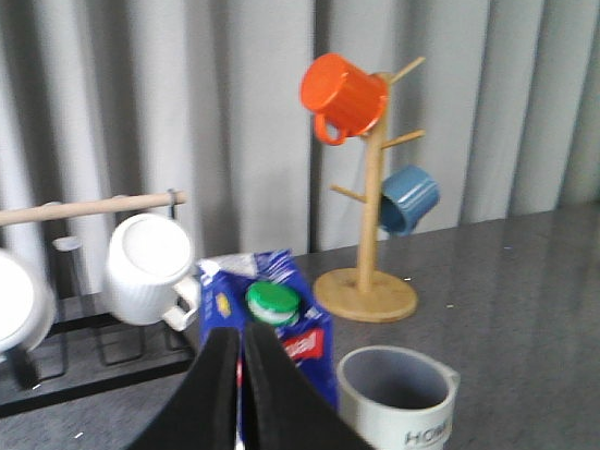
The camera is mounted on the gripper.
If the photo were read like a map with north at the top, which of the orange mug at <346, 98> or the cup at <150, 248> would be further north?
the orange mug

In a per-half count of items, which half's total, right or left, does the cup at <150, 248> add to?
left

